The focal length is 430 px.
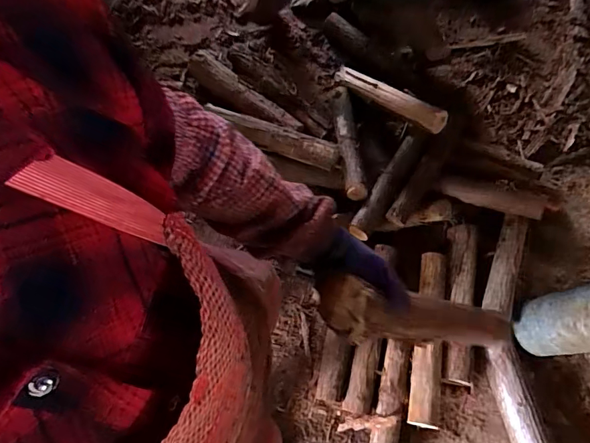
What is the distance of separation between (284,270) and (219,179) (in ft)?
3.442

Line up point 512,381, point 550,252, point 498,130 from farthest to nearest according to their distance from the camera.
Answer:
1. point 498,130
2. point 550,252
3. point 512,381

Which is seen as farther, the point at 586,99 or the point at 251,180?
the point at 586,99

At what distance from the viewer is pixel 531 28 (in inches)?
74.56

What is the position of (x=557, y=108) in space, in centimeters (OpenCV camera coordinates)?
(103.3, -44.6, 166.3)

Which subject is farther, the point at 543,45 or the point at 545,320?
the point at 543,45

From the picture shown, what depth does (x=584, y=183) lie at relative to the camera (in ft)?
5.142

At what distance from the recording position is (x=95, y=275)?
0.221 metres

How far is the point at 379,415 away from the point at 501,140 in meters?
1.118

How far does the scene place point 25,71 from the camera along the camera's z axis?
191mm

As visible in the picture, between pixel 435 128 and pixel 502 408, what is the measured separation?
87.7cm

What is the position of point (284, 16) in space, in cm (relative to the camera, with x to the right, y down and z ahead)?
(-4.3, -88.5, 186.0)

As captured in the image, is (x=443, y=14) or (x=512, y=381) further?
(x=443, y=14)

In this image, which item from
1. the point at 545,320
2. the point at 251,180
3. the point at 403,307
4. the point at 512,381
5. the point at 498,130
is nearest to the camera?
the point at 251,180

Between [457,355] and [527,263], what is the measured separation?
0.484 m

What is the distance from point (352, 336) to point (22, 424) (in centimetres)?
33.9

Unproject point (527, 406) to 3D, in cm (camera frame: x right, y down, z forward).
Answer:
(66.4, 52.7, 121.5)

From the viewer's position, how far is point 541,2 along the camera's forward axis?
1.827 meters

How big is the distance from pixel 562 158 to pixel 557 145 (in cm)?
5.2

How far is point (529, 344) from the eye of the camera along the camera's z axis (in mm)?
1240

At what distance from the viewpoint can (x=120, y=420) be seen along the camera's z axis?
0.217 metres

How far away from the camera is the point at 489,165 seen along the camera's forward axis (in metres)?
1.450

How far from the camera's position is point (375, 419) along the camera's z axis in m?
1.228
